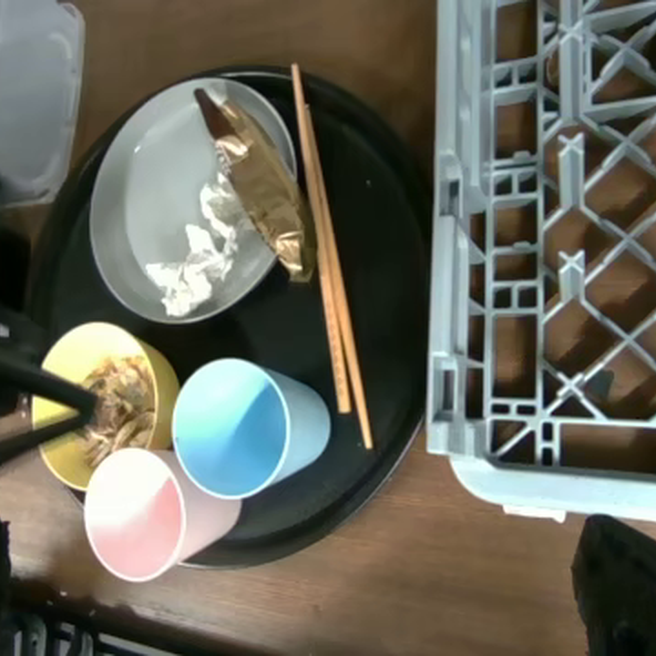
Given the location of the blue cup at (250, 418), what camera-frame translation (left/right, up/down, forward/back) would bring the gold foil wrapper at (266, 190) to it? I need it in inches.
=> 0.4in to the left, then 5.9in down, then 0.9in back.
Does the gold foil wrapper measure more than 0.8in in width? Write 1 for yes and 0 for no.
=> 1
